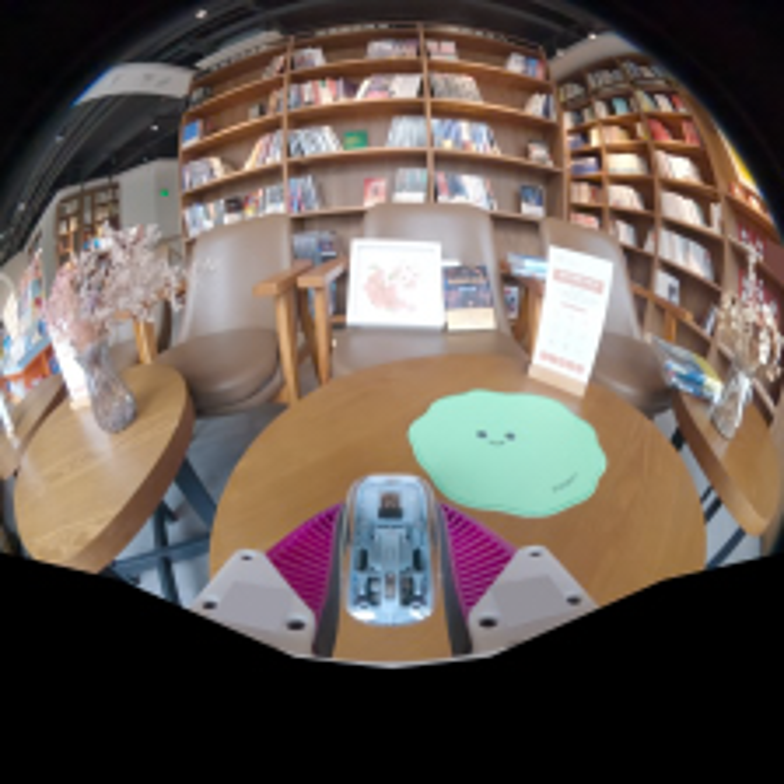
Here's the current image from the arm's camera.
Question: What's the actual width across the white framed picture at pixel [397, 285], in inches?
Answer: 10.9 inches.

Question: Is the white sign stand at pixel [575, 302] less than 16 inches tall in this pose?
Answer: Yes.

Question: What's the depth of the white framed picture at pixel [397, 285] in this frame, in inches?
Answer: 36.4 inches.

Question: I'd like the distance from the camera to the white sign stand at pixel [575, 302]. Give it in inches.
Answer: 15.2 inches.

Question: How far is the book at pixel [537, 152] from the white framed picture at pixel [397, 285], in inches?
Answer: 62.9 inches.

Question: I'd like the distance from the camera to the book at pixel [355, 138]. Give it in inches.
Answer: 58.0 inches.

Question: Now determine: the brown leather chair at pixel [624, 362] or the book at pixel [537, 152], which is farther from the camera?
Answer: The book.

